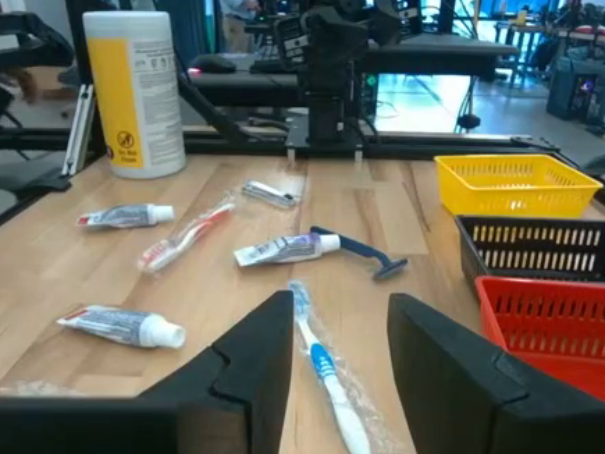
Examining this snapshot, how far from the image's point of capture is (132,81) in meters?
0.574

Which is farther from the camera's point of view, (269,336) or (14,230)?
(14,230)

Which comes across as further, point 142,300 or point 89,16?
point 89,16

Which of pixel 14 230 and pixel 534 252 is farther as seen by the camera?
pixel 14 230

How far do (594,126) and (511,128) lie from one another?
88.8 cm

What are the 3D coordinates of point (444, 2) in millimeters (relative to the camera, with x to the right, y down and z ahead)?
(441, -697, 1400)

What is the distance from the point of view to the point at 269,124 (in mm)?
881

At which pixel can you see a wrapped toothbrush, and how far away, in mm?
(331, 376), 291 mm

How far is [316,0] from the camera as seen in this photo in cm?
54.3

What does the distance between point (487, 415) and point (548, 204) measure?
1.592 ft

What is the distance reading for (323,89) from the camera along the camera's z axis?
696 millimetres

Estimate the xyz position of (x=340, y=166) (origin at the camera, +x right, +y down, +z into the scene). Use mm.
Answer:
(58, -92, 695)

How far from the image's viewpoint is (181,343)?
0.322 metres

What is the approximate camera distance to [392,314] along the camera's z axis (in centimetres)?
10.2

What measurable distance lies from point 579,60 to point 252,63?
3.926 meters

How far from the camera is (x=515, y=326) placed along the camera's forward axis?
31.8 centimetres

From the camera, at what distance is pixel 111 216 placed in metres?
0.491

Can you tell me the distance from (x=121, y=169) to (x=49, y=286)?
0.888 ft
